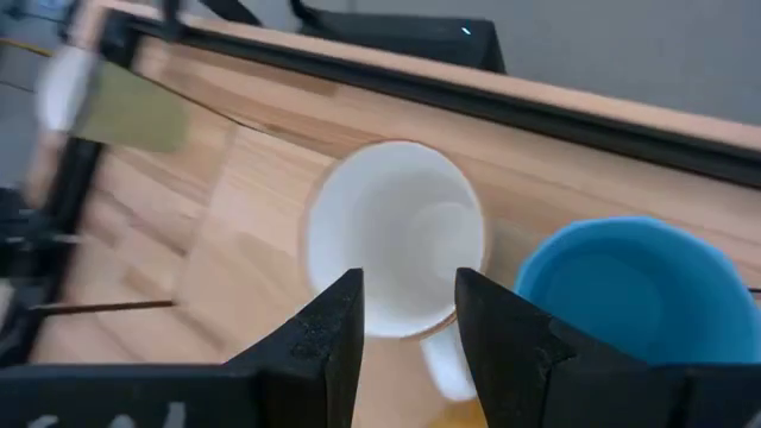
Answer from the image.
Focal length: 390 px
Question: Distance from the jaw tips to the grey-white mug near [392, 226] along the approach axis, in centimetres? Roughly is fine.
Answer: ~9cm

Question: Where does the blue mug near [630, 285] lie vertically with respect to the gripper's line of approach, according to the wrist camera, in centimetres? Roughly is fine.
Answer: Down: 6cm

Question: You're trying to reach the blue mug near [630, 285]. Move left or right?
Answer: Right

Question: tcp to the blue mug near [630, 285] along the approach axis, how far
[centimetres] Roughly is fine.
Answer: ~10cm

